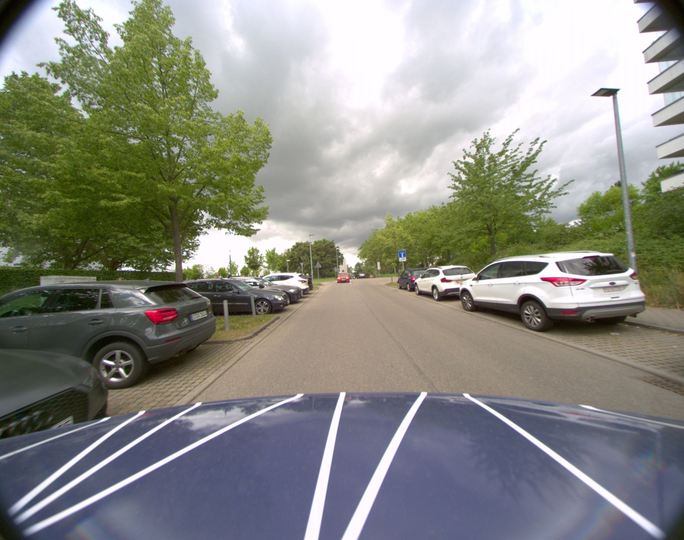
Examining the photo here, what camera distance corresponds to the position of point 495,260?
1404 cm

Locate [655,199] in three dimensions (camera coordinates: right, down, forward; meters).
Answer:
(9.62, -2.24, 7.39)

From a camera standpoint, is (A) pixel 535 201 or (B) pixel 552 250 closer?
(B) pixel 552 250

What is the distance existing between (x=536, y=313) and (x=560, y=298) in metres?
0.57

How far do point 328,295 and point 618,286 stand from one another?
46.1 ft

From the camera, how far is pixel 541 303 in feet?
16.5

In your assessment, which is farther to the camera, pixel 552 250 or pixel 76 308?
pixel 552 250

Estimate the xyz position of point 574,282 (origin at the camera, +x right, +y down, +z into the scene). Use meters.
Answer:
(4.42, 0.19, 4.60)

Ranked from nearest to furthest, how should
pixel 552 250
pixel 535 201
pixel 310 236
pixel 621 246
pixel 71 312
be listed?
1. pixel 71 312
2. pixel 621 246
3. pixel 552 250
4. pixel 535 201
5. pixel 310 236

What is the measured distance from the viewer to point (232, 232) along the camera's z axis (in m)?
8.05

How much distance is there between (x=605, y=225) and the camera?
9744mm

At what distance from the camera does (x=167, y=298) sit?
14.1ft

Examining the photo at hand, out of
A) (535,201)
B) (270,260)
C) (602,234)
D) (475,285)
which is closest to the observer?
(475,285)

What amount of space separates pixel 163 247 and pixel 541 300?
20.9m

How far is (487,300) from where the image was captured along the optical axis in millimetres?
6820

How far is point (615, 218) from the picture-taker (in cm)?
961

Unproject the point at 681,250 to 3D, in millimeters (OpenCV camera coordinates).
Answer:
(9539, -625, 6772)

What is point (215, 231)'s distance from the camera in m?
8.33

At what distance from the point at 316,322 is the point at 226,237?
13.8ft

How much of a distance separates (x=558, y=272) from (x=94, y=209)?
31.7 feet

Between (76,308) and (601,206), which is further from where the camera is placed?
(601,206)

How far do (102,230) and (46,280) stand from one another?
24.3 ft

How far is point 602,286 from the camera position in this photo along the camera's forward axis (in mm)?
4507
